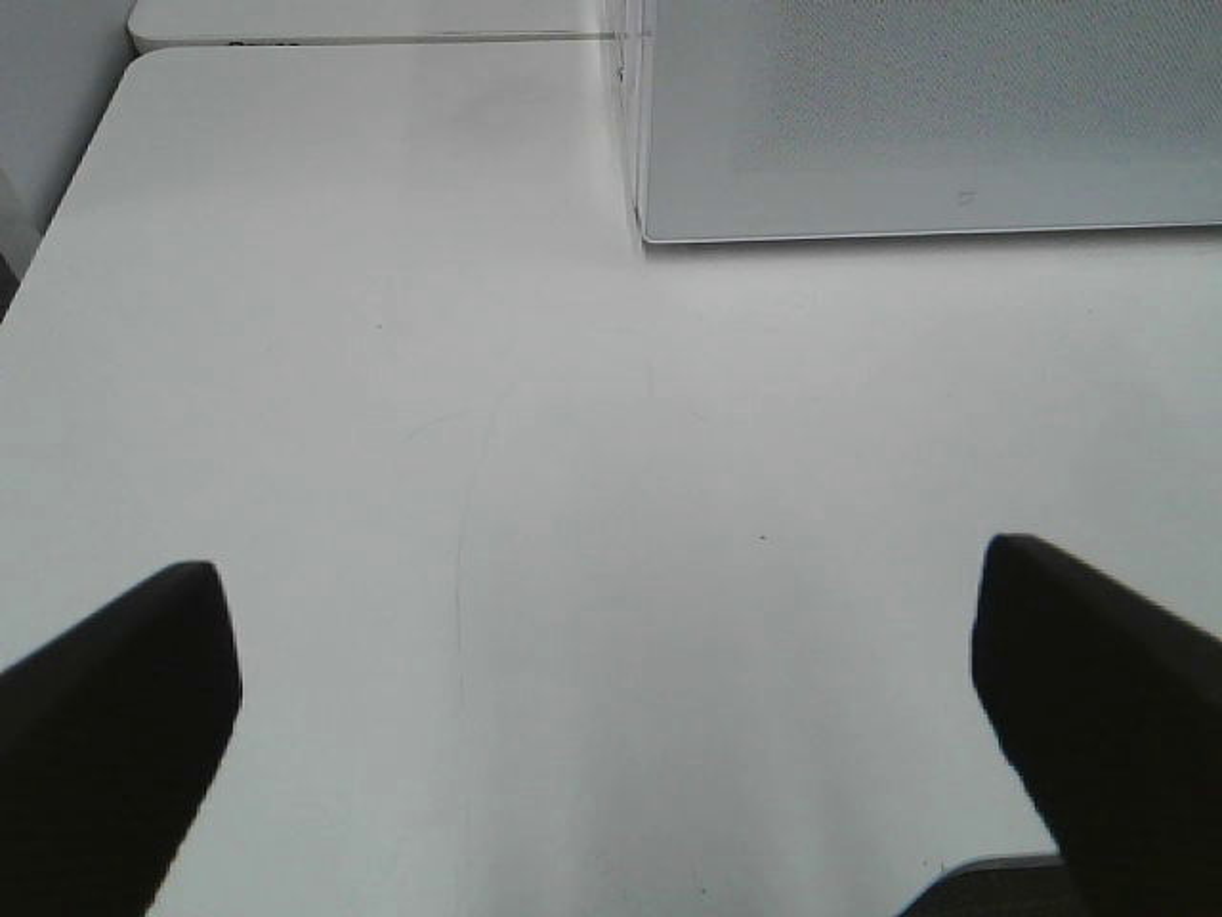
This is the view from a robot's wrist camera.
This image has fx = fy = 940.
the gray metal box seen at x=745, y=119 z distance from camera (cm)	47.5
